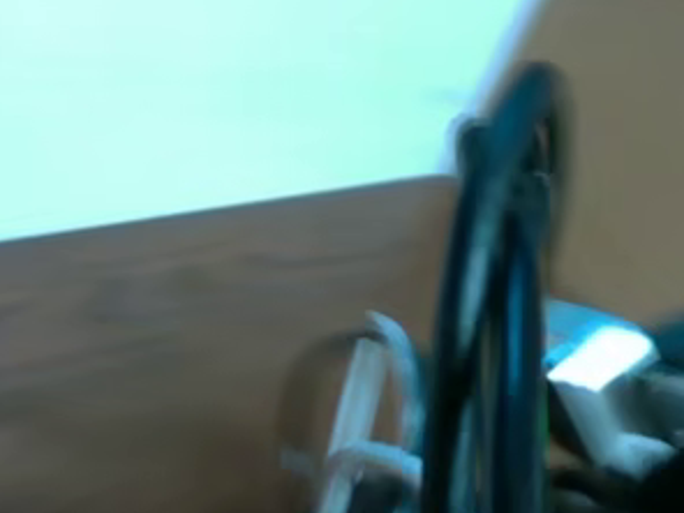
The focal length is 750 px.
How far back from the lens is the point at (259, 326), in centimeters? 66.2 cm
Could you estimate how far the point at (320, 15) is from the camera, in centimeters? 68.8 cm
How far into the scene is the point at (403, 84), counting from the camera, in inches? 33.0 in
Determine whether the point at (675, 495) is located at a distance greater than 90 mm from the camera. yes
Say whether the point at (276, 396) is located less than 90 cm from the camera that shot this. yes
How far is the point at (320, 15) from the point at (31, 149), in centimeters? 26.2 cm
